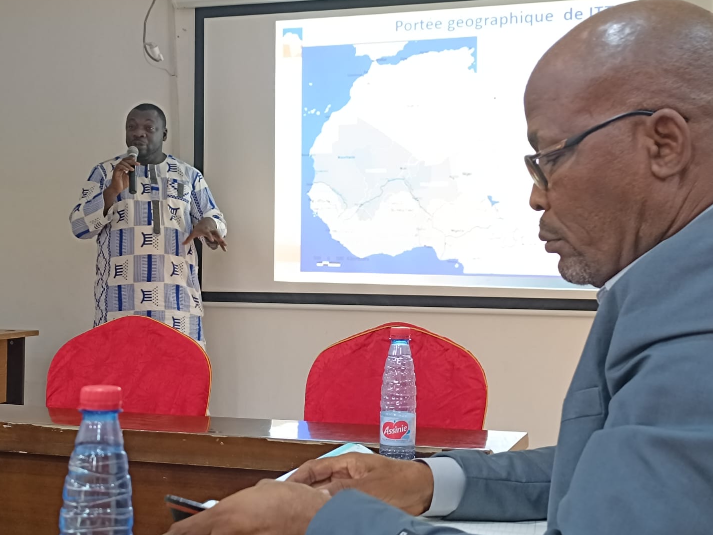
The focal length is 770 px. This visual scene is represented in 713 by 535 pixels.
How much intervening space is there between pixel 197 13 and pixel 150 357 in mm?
2572

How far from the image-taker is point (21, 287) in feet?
13.8

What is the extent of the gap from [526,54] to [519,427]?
176 cm

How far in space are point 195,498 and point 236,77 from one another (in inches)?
115

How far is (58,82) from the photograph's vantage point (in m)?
4.17

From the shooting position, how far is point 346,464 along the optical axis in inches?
39.8

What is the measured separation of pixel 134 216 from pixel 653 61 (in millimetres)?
3070

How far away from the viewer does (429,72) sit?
3.72 meters

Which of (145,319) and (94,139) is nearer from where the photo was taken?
(145,319)

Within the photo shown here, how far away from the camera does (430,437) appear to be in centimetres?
153

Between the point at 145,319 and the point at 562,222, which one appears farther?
the point at 145,319

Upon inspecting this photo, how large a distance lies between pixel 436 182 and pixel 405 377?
2.19 meters

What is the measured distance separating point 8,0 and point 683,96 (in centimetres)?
435

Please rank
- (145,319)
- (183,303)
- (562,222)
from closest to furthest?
(562,222) < (145,319) < (183,303)

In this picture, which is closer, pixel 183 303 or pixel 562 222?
pixel 562 222

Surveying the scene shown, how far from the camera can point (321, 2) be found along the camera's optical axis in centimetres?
384

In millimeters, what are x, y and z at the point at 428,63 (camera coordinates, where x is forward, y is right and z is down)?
(3719, 349, -990)

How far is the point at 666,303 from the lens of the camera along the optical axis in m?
0.63

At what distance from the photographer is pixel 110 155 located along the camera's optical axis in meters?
4.10

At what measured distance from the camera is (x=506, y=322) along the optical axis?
367cm

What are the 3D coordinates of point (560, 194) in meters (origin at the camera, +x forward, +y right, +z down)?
(0.84, 0.22, -0.08)

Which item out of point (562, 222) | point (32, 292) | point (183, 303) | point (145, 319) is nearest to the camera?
point (562, 222)

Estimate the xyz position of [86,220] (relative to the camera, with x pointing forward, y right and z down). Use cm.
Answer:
(343, -121, -21)
